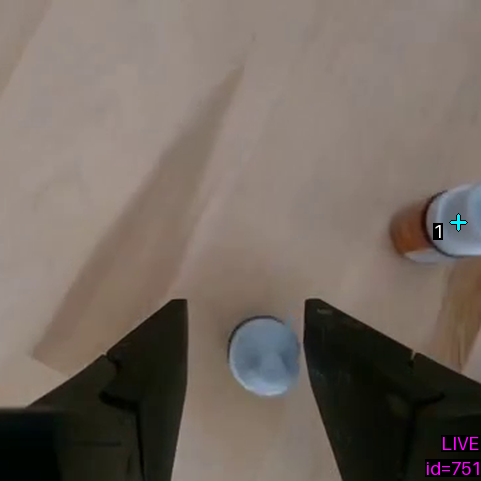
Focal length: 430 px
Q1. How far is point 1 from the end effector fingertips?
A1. 2.2 inches

